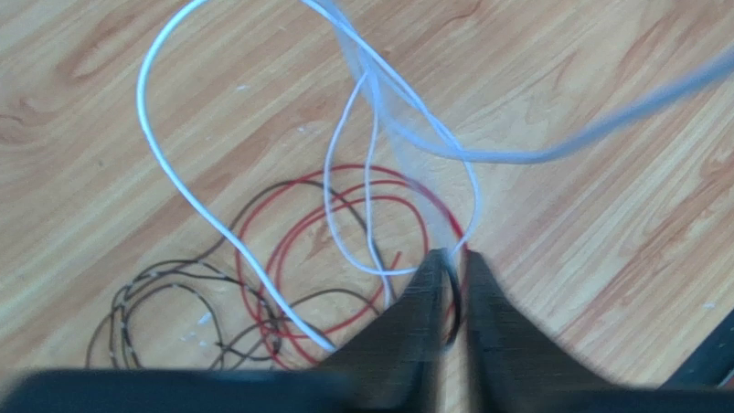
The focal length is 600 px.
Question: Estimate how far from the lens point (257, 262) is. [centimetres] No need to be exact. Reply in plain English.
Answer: Roughly 34 cm from the viewpoint.

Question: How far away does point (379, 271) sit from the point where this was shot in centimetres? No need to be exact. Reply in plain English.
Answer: It's 34 cm away.

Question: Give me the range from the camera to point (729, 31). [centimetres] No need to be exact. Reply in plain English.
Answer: Roughly 35 cm.

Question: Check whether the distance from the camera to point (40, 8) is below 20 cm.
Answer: no

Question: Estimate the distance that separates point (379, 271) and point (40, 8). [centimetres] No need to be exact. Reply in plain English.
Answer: Looks like 23 cm.

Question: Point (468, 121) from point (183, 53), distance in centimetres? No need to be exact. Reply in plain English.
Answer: About 17 cm.

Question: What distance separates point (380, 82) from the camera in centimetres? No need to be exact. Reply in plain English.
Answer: Roughly 35 cm.

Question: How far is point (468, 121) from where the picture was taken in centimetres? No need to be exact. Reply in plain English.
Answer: Looks like 35 cm.

